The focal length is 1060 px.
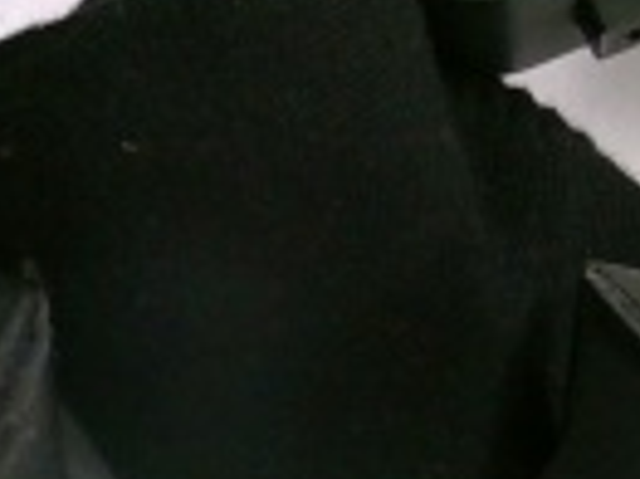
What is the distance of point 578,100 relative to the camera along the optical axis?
0.19 metres

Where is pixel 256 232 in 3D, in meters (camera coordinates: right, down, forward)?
(-0.006, -0.001, 0.100)

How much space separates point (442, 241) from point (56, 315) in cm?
3.8

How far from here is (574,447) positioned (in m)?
0.10

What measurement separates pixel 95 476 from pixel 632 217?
6.5cm

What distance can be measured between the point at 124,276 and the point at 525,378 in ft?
0.12

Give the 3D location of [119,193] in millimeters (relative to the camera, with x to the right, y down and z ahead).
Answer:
(-19, -4, 97)

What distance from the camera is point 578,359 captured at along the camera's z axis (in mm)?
94

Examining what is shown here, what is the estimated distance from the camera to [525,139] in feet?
0.36

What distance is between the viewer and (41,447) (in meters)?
0.08

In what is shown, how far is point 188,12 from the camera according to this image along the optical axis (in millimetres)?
94

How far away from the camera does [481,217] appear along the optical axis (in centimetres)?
10.7

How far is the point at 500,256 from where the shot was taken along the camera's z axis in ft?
0.33

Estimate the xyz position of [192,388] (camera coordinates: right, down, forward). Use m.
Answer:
(-0.013, 0.015, 0.102)

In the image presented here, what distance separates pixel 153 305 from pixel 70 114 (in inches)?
0.76

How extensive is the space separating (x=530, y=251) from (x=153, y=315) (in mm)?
36

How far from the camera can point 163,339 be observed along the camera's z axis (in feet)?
0.33
